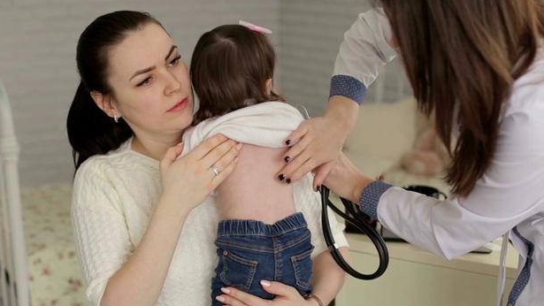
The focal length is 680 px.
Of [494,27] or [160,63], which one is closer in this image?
[494,27]

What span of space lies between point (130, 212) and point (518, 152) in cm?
77

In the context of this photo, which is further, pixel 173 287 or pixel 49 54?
pixel 49 54

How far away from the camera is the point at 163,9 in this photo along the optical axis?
3.95m

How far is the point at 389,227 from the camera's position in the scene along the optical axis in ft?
4.28

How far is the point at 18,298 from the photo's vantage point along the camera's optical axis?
8.28 feet

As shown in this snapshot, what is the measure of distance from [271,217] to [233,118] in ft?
0.69

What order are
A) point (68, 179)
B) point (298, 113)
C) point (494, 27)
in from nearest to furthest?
point (494, 27)
point (298, 113)
point (68, 179)

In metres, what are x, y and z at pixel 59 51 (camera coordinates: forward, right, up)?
(3.69, -1.16, 0.55)

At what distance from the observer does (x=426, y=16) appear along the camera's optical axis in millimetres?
1000

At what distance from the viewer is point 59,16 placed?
12.0ft

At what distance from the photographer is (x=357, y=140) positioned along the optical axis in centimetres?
293

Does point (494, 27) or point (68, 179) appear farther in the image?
point (68, 179)

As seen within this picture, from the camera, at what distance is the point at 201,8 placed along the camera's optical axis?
4.07 m

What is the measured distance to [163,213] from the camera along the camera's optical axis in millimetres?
1263

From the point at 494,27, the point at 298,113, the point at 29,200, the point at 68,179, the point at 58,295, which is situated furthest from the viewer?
the point at 68,179

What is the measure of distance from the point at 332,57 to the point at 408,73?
9.15 feet

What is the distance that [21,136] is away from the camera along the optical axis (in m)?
3.70

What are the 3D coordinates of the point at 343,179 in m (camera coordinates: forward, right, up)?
(1.41, 0.15, -0.05)

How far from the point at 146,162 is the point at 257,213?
306 mm

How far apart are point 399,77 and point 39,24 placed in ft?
6.30

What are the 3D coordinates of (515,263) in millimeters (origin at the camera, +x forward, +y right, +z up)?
(2036, 732, -334)

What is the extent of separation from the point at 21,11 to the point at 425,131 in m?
2.21
